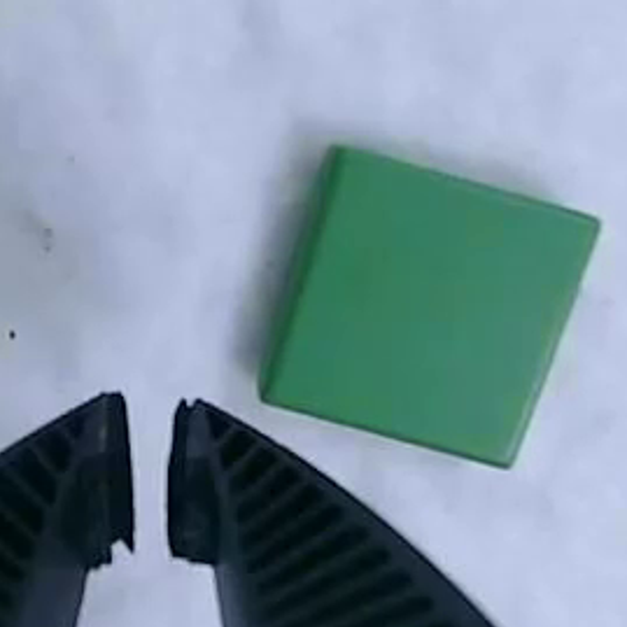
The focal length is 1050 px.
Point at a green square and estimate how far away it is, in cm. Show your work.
Position in the image: (430, 306)
Endpoints: (287, 268), (558, 345)
Apparent size = √((558 − 287)² + (345 − 268)²) = 282 px
Physical size ≈ 3.7 cm
Distance = focal length × physical size / apparent size = 1050 × 3.7 / 282 = 13.8 cm
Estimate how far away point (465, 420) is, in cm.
14.0
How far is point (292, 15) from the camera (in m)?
0.138
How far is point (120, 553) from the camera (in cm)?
15.2
